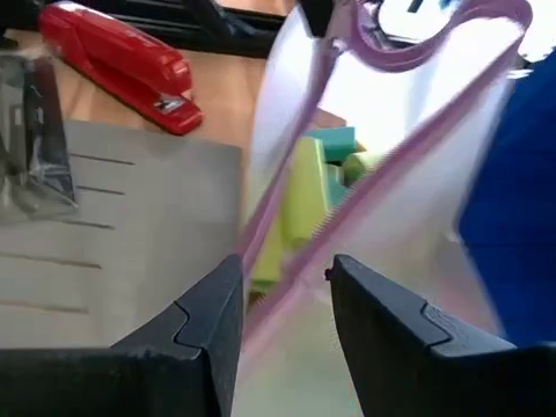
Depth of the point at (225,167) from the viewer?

322 mm.

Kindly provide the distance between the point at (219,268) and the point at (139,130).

268 mm.

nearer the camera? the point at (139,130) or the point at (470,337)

The point at (470,337).

